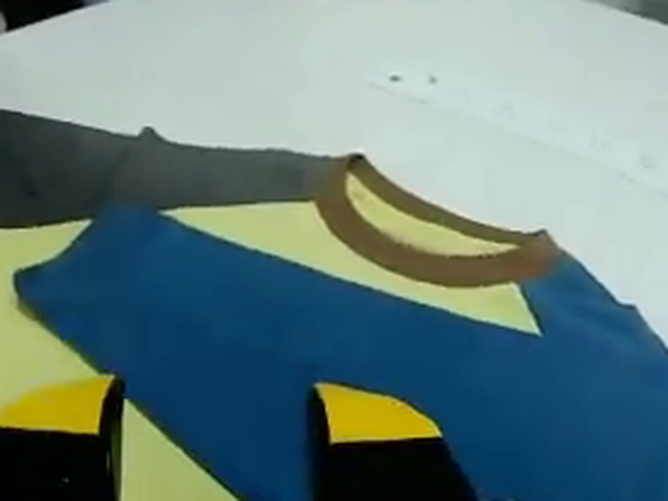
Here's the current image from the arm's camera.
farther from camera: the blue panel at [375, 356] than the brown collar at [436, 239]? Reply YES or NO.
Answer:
NO
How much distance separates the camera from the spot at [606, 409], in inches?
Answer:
7.3 in
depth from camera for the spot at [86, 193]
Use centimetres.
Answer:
27.5 cm
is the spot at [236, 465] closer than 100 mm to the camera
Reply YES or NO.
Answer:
NO
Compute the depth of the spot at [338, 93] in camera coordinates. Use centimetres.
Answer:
40.0 cm
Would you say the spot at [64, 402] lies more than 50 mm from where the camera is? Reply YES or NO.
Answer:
YES
